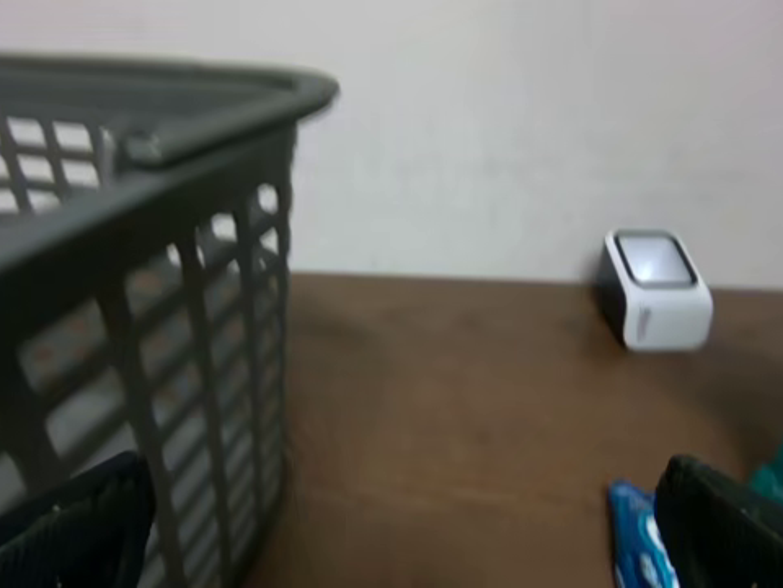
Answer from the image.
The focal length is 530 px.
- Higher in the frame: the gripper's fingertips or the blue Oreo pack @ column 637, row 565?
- the gripper's fingertips
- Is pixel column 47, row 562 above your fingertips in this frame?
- no
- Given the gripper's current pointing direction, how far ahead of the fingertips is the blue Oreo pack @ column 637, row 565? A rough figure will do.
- 14 centimetres
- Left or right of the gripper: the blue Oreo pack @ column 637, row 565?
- right
